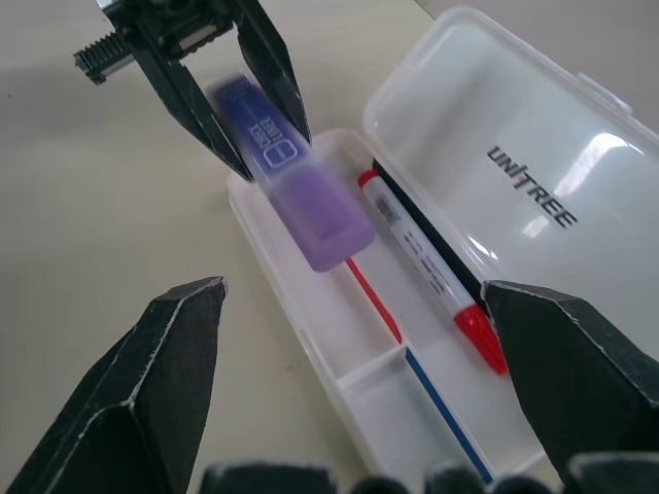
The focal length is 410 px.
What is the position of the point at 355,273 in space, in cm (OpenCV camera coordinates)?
(1.6, 1.4, 21.2)

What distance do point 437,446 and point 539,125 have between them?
0.506ft

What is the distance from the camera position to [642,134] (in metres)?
0.17

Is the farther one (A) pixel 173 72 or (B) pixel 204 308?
(A) pixel 173 72

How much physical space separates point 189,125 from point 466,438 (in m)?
0.17

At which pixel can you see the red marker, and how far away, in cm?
(422, 258), 21.7 cm

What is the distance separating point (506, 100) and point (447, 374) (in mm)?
138

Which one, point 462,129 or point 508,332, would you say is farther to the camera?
point 462,129

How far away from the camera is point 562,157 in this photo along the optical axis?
186 mm

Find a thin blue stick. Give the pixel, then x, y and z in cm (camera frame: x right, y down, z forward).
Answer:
[438, 407], at (5.0, 7.1, 18.0)

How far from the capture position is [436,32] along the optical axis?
0.748 feet

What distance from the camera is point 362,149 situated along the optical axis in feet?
0.87

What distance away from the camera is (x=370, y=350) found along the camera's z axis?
0.20 meters

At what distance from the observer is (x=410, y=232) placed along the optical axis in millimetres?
224

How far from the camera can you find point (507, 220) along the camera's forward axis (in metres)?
0.20

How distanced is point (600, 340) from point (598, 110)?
0.499 ft

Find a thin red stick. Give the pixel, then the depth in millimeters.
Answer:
(373,301), 204 millimeters

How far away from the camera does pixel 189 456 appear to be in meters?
0.07

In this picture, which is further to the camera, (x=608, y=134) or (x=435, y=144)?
(x=435, y=144)

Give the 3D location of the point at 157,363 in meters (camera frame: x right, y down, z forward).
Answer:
(-0.026, 0.018, 0.064)
